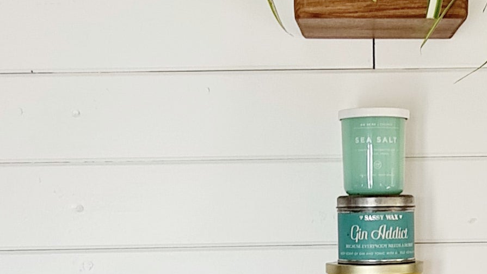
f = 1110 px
Prompt: depth of the spot at pixel (282, 115)
Measure in inches.
Response: 43.6 in

Prompt: How far is the wooden shelf bracket block located at (377, 16) from where the picture was taken? Measure in inches.
Response: 38.2 in

Prompt: How far off is the wooden shelf bracket block located at (377, 16) from the spot at pixel (190, 233)? Measure in inches.
Response: 11.9 in

Prompt: Is the spot at pixel (47, 96) more than 90 in from where the picture was taken?
Response: Nope

Prompt: Estimate depth: the spot at pixel (282, 101). Measure in inches.
Response: 43.5 in

Prompt: What's the z-distance of the spot at pixel (190, 233) from the camera? Measure in inches.
Response: 44.1 in

